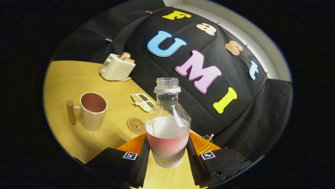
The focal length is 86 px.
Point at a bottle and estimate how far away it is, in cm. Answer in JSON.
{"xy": [167, 123], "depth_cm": 8.8}
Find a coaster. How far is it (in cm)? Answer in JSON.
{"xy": [136, 126], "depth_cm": 29.4}
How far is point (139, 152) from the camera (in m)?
0.076
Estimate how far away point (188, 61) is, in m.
0.623
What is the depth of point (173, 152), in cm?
9.2
